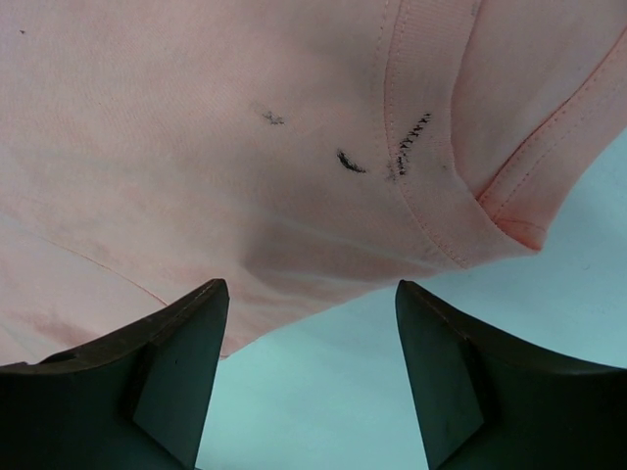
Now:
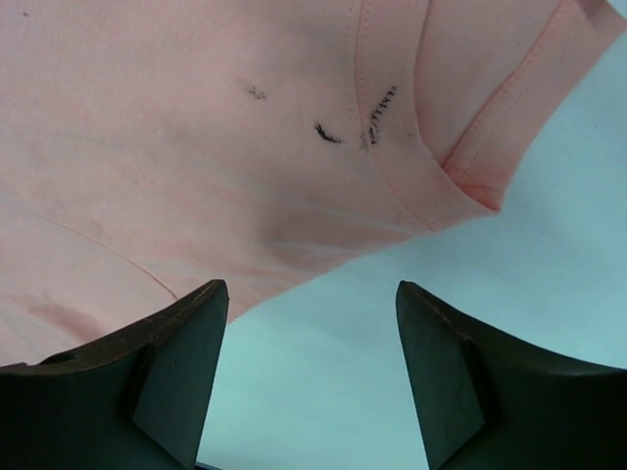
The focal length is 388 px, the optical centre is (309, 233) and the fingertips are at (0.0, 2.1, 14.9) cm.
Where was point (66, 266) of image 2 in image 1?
[72, 288]
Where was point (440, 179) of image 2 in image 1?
[474, 213]
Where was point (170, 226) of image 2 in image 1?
[180, 252]
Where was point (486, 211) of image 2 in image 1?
[524, 249]
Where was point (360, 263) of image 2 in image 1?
[381, 295]
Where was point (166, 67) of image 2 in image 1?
[174, 88]
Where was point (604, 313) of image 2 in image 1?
out of view
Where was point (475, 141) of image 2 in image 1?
[517, 172]
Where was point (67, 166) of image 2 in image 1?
[70, 190]
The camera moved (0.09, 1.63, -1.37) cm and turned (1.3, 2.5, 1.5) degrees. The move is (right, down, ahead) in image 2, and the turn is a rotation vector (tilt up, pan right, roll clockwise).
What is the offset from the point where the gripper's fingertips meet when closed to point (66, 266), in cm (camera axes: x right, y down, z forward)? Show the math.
In image 1: (72, 288)
Lens distortion: small
Without the rotation = (72, 288) rotated by (-1.3, -2.5, -1.5) degrees = (49, 305)
Disparity in y = 305 − 266 = 39 px
Pixels from centre = 305 − 233 = 72 px
Depth = (focal length × move down − pixels from centre × move ahead) ÷ disparity = (388 × 1.63 − 72 × (-1.37)) ÷ 39 = (632.44 − (-98.64)) ÷ 39 = 731.08 ÷ 39 = 18.7 cm
Right of the camera ≈ -11.9 cm
Down from the camera ≈ 1.6 cm
Offset = (right, down, depth) − fingertips = (-11.9, 1.6, 18.7) − (0.0, 2.1, 14.9) = (-11.9, -0.5, 3.8) cm
Between the fingers? no
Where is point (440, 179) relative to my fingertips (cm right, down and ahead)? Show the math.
In image 1: (474, 213)
Lens distortion: small
Without the rotation = (474, 213) rotated by (-1.3, -2.5, -1.5) degrees = (454, 218)
Disparity in y = 218 − 179 = 39 px
Pixels from centre = 218 − 233 = -15 px
Depth = (focal length × move down − pixels from centre × move ahead) ÷ disparity = (388 × 1.63 − (-15) × (-1.37)) ÷ 39 = (632.44 − 20.55) ÷ 39 = 611.89 ÷ 39 = 15.7 cm
Right of the camera = (x − centre x) × depth ÷ focal length = (440 − 309) × 15.7 ÷ 388 = 5.3 cm
Down from the camera = (y − centre y) × depth ÷ focal length = (179 − 233) × 15.7 ÷ 388 = -2.2 cm
Offset = (right, down, depth) − fingertips = (5.3, -2.2, 15.7) − (0.0, 2.1, 14.9) = (5.3, -4.3, 0.8) cm
Between the fingers? no
